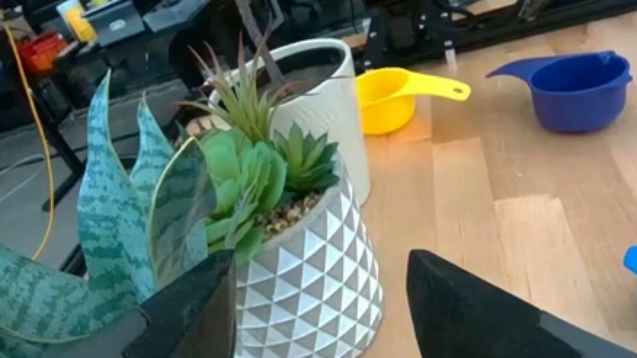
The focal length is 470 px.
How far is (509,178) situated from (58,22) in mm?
2895

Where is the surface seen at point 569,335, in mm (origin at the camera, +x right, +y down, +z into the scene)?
(35, 22, 70)

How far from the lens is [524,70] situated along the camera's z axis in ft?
1.578

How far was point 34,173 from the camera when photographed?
3.576 metres

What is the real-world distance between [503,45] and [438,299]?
0.627 metres

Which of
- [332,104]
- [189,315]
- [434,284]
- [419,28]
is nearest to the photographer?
[189,315]

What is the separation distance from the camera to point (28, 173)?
11.901 feet

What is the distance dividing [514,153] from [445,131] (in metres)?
0.085

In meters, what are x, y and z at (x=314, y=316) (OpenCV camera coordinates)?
(-0.003, 0.084, 0.286)

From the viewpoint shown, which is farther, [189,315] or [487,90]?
[487,90]

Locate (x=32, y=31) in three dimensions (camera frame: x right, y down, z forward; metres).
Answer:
(-1.696, -0.878, 2.647)

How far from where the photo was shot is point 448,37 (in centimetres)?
65.9

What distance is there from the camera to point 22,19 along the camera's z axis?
8.323ft

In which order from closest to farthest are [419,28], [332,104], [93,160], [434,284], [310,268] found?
[434,284] → [93,160] → [310,268] → [332,104] → [419,28]

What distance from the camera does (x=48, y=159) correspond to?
139.86 inches

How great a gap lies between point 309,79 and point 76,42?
95.63 inches

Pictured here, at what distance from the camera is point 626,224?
0.356 m

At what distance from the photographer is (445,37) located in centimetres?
66.0

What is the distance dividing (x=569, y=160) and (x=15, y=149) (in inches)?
197.62

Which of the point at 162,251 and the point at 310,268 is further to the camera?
the point at 310,268

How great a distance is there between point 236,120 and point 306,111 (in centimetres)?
7.1

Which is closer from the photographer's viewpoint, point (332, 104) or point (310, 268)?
point (310, 268)

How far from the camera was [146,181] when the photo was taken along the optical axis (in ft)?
0.618
